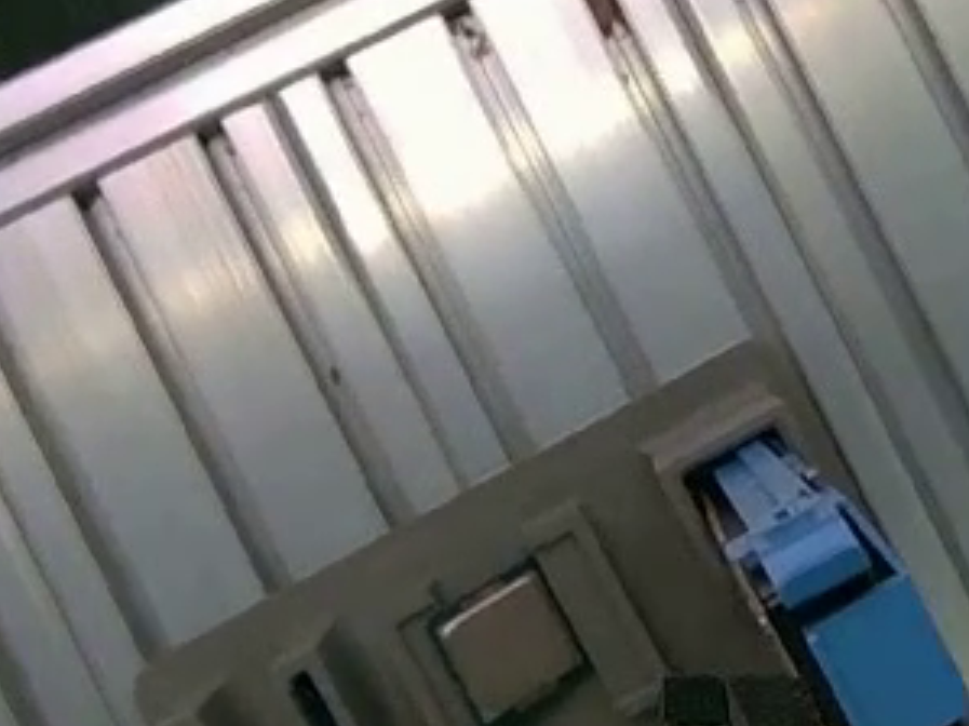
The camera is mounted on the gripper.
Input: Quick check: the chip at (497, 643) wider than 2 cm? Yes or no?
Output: Yes
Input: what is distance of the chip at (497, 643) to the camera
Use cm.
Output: It's roughly 35.5 cm from the lens.
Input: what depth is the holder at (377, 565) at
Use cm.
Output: About 36.4 cm from the camera.
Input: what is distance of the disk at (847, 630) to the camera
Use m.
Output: Around 0.218 m.
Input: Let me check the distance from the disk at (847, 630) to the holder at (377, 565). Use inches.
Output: Around 7.3 in, point to point.
